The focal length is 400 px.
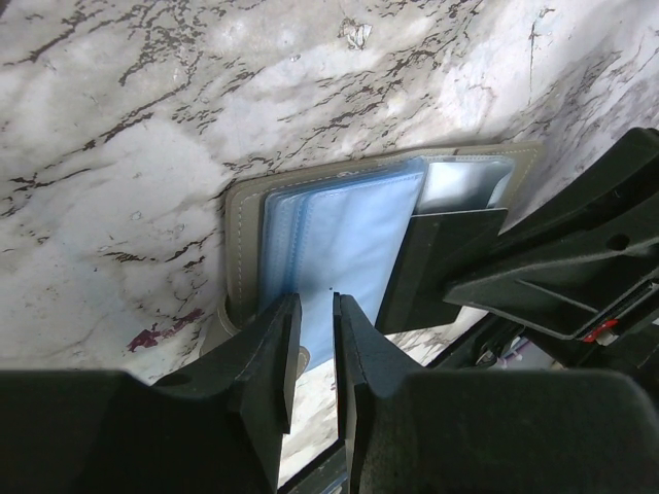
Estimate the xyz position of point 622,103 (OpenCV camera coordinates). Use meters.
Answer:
(0.205, -0.105, 0.282)

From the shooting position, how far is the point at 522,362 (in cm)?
53.3

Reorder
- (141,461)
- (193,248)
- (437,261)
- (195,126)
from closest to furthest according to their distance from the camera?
(141,461) → (195,126) → (193,248) → (437,261)

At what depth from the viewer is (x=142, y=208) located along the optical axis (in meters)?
0.106

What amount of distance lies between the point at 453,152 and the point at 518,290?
0.079m

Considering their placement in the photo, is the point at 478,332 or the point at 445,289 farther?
the point at 478,332

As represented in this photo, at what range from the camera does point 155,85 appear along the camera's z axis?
0.300 ft

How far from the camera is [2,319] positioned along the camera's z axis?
99mm

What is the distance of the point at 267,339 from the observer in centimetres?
9.8

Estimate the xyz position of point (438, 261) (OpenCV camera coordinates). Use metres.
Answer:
(0.051, 0.005, 0.196)

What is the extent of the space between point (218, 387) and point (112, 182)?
6.1 cm

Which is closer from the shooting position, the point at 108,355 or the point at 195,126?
the point at 195,126

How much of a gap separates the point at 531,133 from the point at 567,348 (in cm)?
26.8

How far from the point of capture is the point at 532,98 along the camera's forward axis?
0.200 meters

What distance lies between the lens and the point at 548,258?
18.8 centimetres

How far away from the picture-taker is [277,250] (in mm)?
134

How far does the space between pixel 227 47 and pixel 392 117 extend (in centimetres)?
6.8

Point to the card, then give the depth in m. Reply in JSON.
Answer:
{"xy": [442, 262], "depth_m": 0.198}
